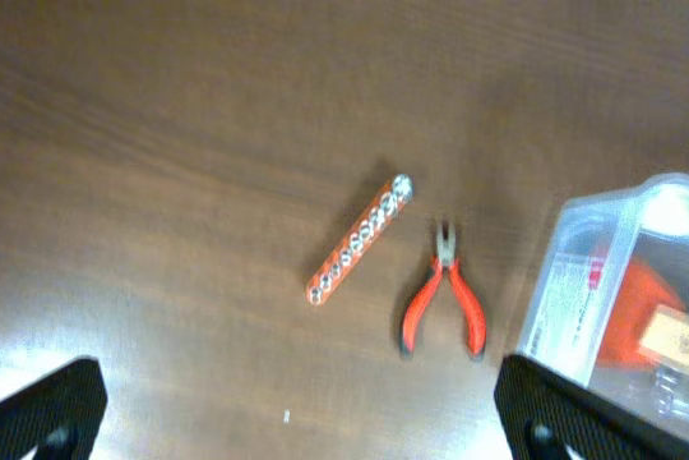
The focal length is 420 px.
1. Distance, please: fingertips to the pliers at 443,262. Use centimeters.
26.5 cm.
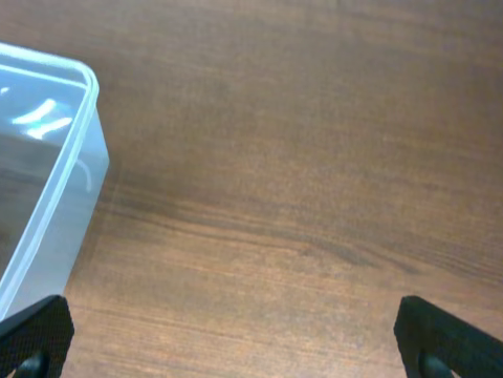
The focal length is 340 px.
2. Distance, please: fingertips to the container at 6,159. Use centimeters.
28.2 cm.
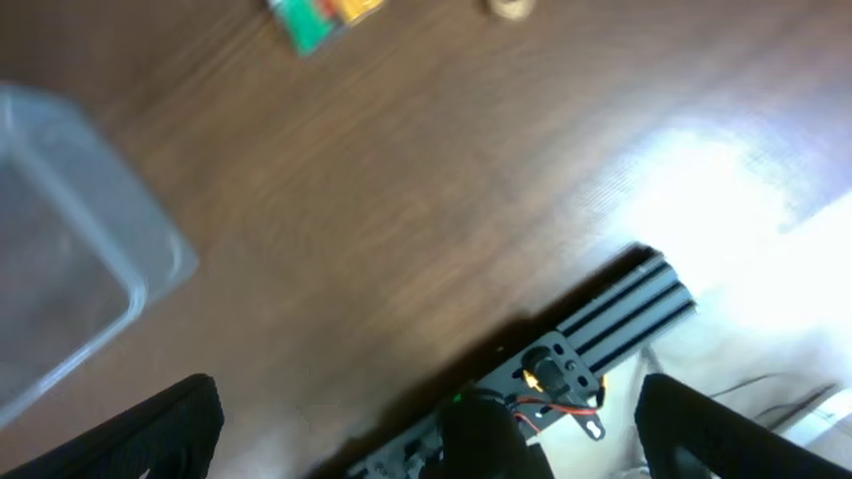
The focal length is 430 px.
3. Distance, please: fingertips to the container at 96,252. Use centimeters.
38.2 cm.
